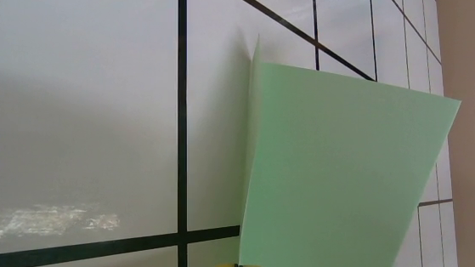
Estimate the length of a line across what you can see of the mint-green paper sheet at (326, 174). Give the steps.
True size ≈ 6.0 cm
Opposite edges: (252, 144), (413, 209)
Size in pixels = √((413 − 252)² + (209 − 144)²) = 174 px
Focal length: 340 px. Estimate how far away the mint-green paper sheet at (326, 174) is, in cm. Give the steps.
Depth = focal length × true size / size in pixels = 340 × 6.0 / 174 = 11.7 cm
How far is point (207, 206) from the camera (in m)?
0.121
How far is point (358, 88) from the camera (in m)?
0.116
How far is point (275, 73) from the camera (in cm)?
12.2
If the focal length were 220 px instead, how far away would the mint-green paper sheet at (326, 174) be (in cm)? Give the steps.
Depth = focal length × true size / size in pixels = 220 × 6.0 / 174 = 7.6 cm
